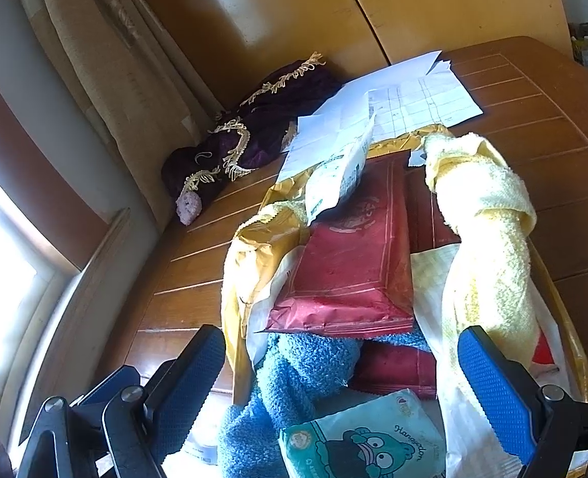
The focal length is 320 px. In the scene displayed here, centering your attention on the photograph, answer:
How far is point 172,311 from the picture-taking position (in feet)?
1.205

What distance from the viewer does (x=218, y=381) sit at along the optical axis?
0.249 metres

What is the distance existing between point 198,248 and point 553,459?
44.5cm

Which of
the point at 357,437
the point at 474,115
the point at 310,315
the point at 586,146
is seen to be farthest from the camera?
the point at 474,115

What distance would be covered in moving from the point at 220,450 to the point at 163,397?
0.321 ft

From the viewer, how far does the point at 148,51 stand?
0.518m

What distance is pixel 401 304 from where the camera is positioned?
0.429 ft

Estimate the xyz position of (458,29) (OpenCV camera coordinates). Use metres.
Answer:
(0.304, -0.414, 0.450)

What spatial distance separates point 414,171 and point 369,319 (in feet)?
0.414

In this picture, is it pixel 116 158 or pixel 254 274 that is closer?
pixel 254 274

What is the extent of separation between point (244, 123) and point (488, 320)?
0.505 m

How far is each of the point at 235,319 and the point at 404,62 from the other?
566 millimetres

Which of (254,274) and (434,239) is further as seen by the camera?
(254,274)

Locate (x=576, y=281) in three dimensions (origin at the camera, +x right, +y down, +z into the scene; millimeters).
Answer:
(172, 27, 134)

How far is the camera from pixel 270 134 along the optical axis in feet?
1.710

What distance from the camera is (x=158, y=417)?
6.7 cm

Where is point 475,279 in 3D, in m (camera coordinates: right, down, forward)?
(0.075, 0.017, 0.114)

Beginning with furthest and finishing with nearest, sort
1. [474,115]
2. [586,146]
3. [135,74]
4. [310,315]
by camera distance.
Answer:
[135,74] → [474,115] → [586,146] → [310,315]

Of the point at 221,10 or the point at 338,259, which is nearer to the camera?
the point at 338,259

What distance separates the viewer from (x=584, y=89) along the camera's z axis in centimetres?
22.2

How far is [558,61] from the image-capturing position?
0.930ft

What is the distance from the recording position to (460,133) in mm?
292

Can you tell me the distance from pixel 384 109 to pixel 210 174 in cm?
31.3
